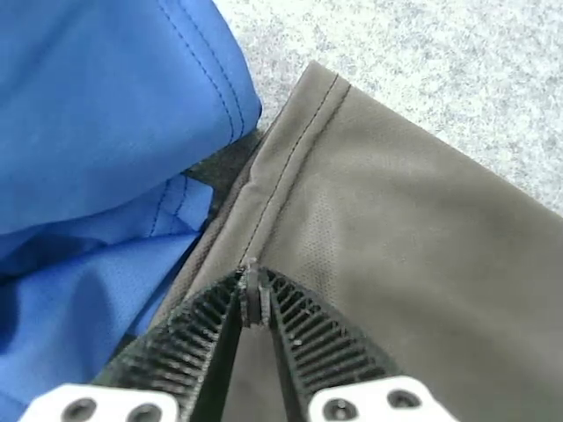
In the real scene, the blue shirt at pixel (106,105) and the surface at (544,197) are separated by 169mm, point to point.
The z-distance from the camera to the blue shirt at pixel (106,105) is 97mm.
The actual distance between the surface at (548,258) and the surface at (398,40) is close to 108mm.
The camera sees the surface at (519,390) at a depth of 143mm.
The camera is separated from the surface at (480,67) by 175mm.
As for the surface at (32,243) and the surface at (544,197), the farther away is the surface at (544,197).
The distance from the surface at (32,243) to the surface at (480,67) is 186mm.
